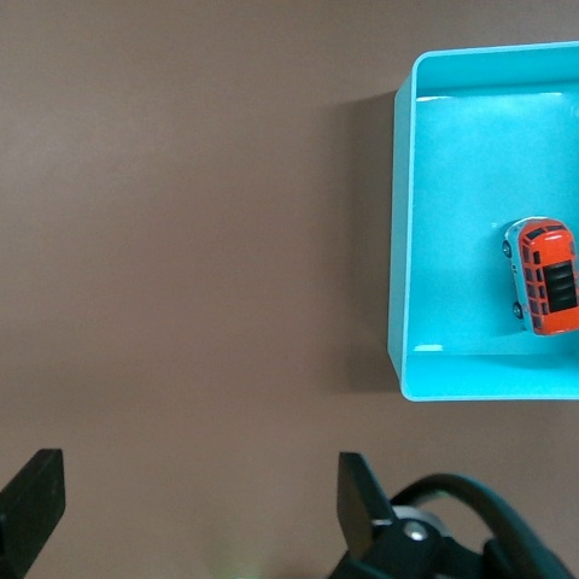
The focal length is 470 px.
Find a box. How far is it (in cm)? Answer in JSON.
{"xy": [399, 240], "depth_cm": 47.5}
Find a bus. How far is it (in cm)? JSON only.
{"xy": [547, 275], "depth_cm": 46.9}
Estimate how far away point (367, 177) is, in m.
0.516
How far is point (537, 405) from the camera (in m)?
0.553
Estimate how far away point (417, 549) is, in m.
0.098
